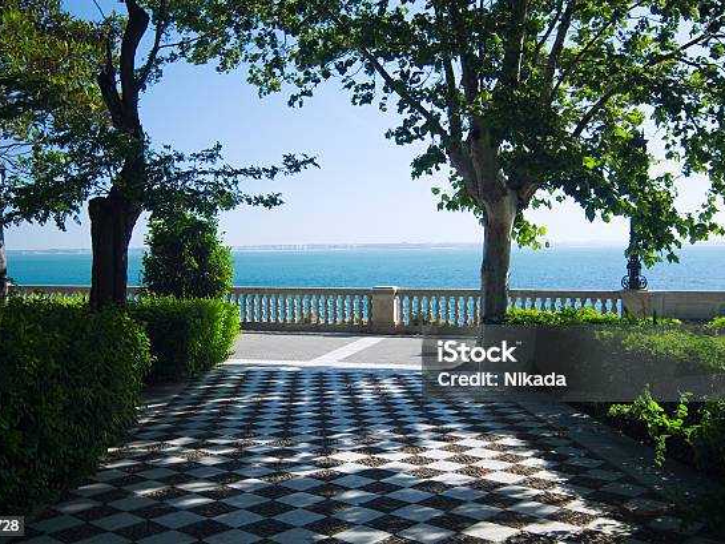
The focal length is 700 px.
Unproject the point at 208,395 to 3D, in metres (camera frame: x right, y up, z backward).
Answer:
(-2.28, -1.83, -10.24)

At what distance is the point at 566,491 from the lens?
5.76 m

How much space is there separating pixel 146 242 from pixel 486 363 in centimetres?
807

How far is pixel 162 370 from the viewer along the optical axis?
1112 centimetres

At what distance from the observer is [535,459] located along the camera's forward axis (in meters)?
6.79

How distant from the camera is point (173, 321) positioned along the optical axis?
35.8 ft

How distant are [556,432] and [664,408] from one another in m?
1.53

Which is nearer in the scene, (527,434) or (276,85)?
(527,434)

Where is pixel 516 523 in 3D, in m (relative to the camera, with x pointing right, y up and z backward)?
(1.10, -1.79, -4.98)

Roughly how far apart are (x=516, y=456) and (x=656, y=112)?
7.22m

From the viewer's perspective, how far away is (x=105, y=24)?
16.3 meters

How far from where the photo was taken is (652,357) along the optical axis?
6950 millimetres

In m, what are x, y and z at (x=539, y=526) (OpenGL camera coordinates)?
(1.24, -1.79, -4.92)

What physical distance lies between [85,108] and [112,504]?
43.9ft

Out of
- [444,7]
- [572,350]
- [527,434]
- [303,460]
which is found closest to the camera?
[303,460]

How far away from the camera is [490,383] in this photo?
36.9 ft

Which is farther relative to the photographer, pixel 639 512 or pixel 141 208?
pixel 141 208

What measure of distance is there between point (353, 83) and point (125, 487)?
880 cm

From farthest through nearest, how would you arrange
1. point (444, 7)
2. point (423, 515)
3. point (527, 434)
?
point (444, 7), point (527, 434), point (423, 515)

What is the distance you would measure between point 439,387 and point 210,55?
26.3 feet

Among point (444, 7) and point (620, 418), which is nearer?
point (620, 418)

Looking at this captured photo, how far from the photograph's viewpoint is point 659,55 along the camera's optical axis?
455 inches

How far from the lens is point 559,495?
5.64 m
